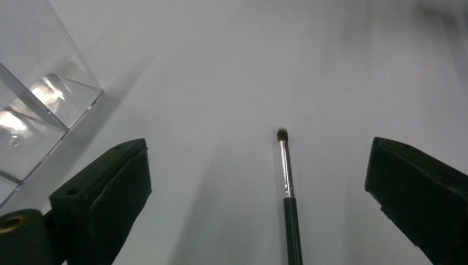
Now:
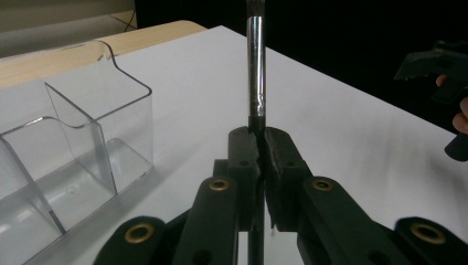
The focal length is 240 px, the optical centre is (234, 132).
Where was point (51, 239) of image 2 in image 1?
[6, 191]
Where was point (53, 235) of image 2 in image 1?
[8, 187]
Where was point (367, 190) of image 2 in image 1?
[349, 55]
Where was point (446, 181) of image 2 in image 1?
[433, 24]
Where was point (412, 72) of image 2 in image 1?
moved
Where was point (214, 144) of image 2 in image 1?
[168, 50]
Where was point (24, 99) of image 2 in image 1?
out of view
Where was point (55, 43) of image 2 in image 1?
out of view
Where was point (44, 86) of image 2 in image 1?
out of view
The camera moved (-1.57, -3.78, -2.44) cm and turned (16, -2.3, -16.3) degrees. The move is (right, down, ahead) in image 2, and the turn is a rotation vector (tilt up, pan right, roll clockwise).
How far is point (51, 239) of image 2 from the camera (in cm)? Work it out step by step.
Same point in image 1: (6, 191)
Lens distortion: small
Corrected for the turn = (6, 191) rotated by (-16, 2.3, 16.3) degrees = (-9, 193)
Shift in x = -9 − 51 = -60 px
Pixels from centre = -9 − 234 = -243 px
Depth = (focal length × move right − pixels from centre × move ahead) / shift = (240 × (-1.57) − (-243) × (-2.44)) / (-60) = (-376.8 − 592.92) / (-60) = -969.72 / (-60) = 16.2 cm
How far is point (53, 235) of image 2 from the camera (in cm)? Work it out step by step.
Same point in image 1: (8, 187)
Lens distortion: small
Corrected for the turn = (8, 187) rotated by (-16, 2.3, 16.3) degrees = (-5, 189)
Shift in x = -5 − 53 = -58 px
Pixels from centre = -5 − 234 = -239 px
Depth = (focal length × move right − pixels from centre × move ahead) / shift = (240 × (-1.57) − (-239) × (-2.44)) / (-58) = (-376.8 − 583.16) / (-58) = -959.96 / (-58) = 16.6 cm
